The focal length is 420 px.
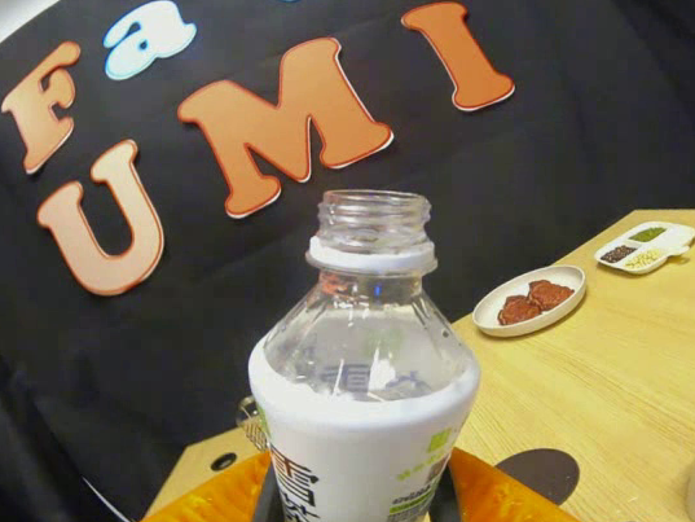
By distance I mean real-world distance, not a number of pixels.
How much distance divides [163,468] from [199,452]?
9.25 inches

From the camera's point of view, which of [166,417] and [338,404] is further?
[166,417]

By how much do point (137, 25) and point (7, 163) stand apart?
48.8 cm

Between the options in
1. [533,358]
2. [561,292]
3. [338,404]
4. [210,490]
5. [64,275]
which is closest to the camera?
[338,404]

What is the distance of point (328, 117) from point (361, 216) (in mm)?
763

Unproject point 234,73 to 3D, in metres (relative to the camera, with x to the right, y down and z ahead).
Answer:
(-0.233, -0.443, 0.773)

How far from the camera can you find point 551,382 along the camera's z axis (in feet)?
1.496

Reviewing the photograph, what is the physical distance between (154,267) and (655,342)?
33.45 inches

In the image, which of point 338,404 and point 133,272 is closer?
point 338,404

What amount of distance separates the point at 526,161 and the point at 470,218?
0.201 metres

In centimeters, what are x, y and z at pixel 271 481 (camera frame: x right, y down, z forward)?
(-2.5, 7.9, 11.6)

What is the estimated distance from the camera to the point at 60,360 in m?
0.774

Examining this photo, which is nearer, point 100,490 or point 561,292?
point 561,292

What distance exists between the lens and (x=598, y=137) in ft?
2.773

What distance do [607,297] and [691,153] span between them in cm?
73.6

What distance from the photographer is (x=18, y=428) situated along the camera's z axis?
66.0 centimetres

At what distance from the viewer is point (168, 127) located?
76.7 centimetres

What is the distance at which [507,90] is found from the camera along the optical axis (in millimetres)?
824

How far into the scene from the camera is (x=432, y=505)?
0.351ft

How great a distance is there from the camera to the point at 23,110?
2.449 feet

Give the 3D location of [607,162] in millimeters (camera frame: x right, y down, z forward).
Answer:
(616, -275, 850)

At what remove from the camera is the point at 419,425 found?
3.30 inches

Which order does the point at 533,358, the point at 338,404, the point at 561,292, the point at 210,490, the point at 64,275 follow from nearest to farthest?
the point at 338,404
the point at 210,490
the point at 533,358
the point at 561,292
the point at 64,275
